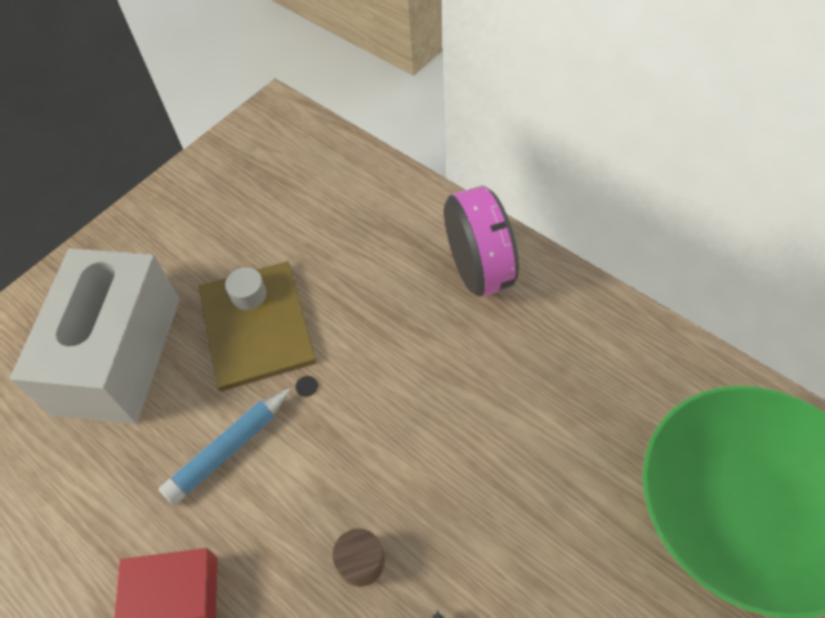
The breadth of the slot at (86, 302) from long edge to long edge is 1.1 inches.
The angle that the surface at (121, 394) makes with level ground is 90 deg.
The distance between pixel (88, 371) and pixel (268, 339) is 5.4 inches.
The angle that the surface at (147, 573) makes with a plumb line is 90 deg.
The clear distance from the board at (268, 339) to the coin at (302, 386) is 0.3 inches.
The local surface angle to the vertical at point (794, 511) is 89 deg.
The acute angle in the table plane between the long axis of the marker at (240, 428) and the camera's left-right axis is 45 deg.
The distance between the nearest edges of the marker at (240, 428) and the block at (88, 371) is 2.4 inches.
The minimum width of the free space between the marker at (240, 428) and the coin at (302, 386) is 0.3 inches.
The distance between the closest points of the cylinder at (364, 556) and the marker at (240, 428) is 4.2 inches.
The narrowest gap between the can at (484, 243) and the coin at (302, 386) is 5.6 inches.
